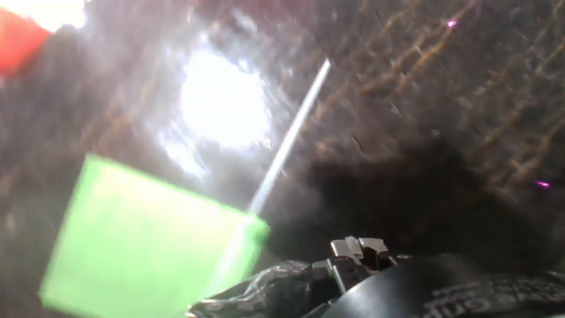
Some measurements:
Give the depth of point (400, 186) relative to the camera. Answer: 39.0 centimeters
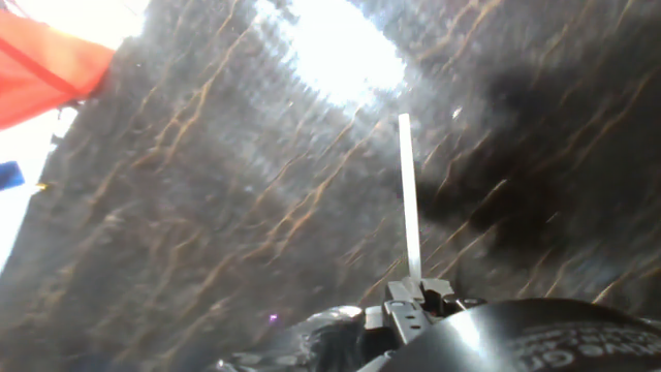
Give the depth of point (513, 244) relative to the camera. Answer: 45.2 centimeters
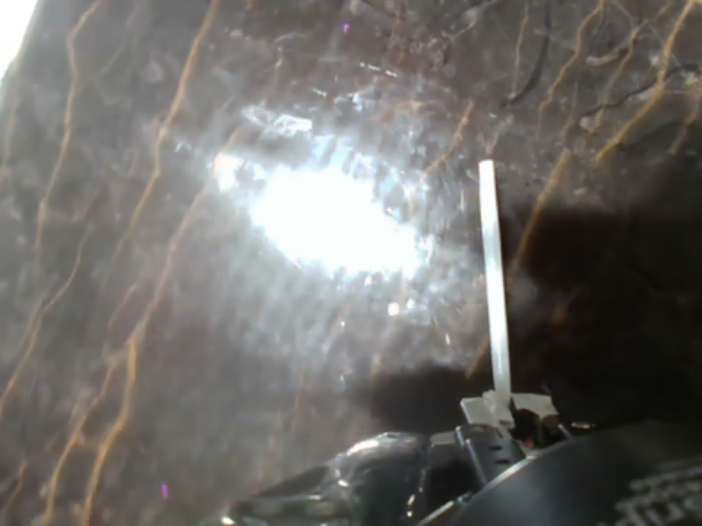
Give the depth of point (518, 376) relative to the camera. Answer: 25.8 centimeters
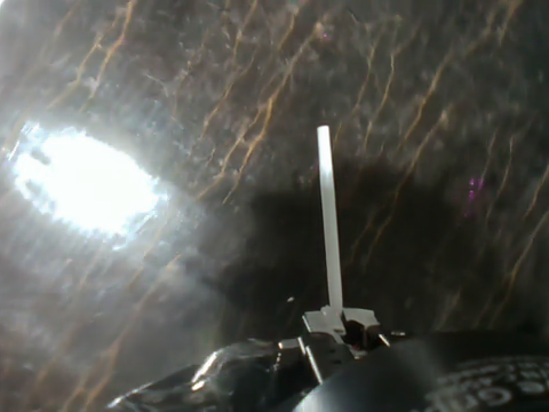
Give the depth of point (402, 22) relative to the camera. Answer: 50.3 centimeters
